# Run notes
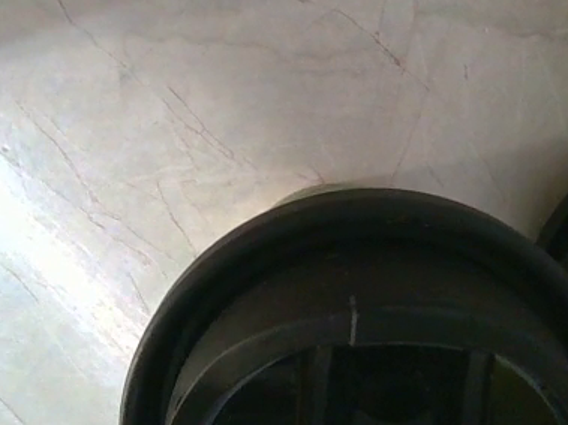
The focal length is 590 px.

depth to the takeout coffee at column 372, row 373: 9.3 cm
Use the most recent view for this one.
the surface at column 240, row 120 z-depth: 19.8 cm
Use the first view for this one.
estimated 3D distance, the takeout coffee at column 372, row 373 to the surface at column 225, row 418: 2.5 cm
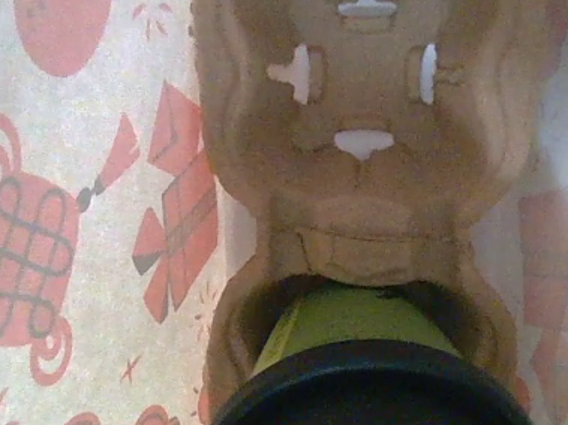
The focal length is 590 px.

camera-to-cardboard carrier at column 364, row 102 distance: 22.8 cm
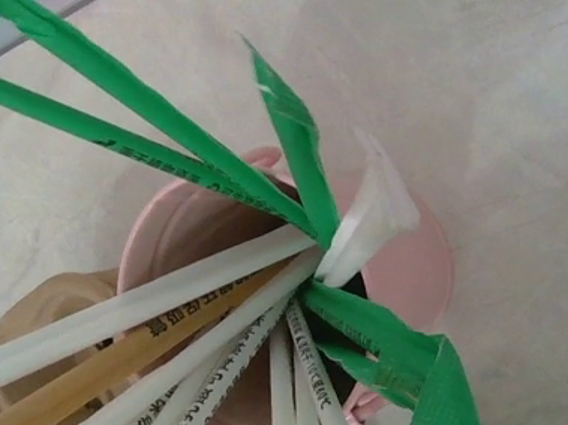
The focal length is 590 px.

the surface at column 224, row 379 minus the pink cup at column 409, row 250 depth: -7.3 cm
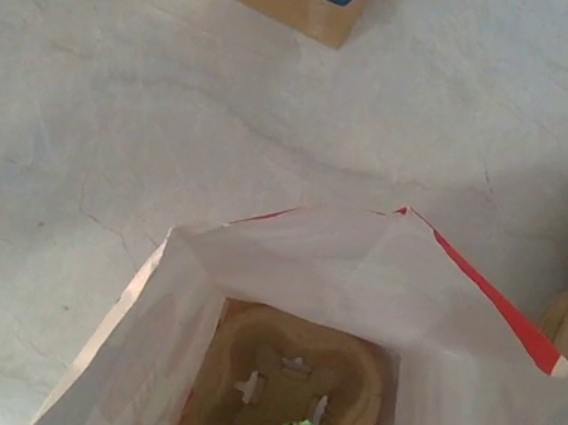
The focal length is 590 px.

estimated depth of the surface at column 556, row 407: 13.7 cm
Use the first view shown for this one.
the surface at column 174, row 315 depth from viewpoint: 10.6 cm
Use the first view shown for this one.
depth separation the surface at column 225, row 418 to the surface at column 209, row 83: 10.0 cm
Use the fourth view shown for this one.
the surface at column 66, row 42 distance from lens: 43.8 cm
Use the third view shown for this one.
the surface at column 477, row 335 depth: 26.2 cm
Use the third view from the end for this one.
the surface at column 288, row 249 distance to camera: 20.4 cm
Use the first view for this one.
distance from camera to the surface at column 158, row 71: 19.5 cm
